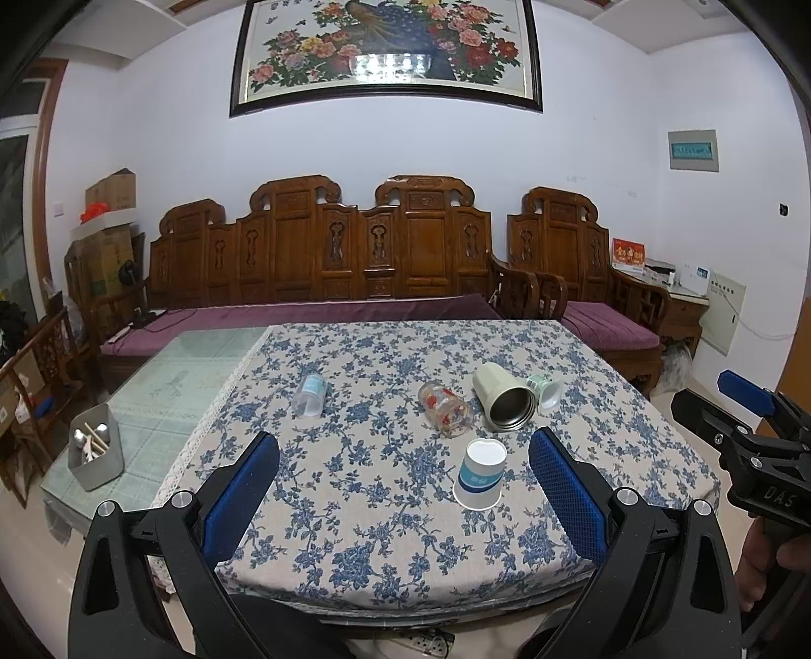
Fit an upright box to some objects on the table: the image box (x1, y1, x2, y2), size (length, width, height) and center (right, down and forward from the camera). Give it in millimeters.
- white paper cup: [453, 438, 507, 511]; [58, 58, 85]; [103, 195, 369] mm

